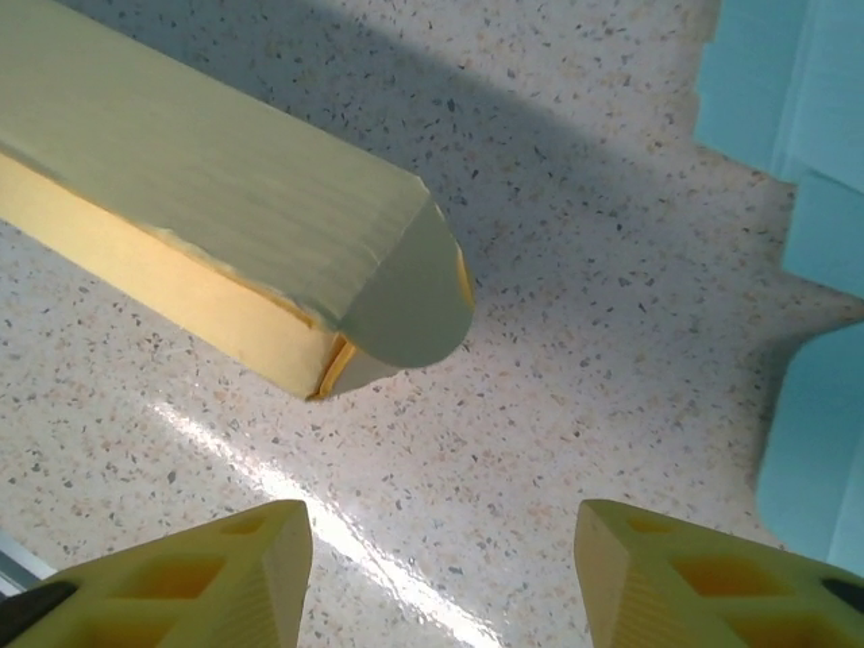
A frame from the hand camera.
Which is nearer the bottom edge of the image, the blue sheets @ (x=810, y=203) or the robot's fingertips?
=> The robot's fingertips
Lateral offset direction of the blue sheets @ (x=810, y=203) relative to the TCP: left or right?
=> Right
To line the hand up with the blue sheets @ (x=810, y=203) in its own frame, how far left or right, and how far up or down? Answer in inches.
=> Right 5.0 in, up 1.2 in
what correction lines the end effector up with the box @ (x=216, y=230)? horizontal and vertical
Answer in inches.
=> Left 1.6 in, up 1.8 in
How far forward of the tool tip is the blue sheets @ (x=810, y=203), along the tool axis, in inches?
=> Approx. 4.5 in
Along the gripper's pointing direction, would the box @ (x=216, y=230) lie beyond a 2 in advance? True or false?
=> False
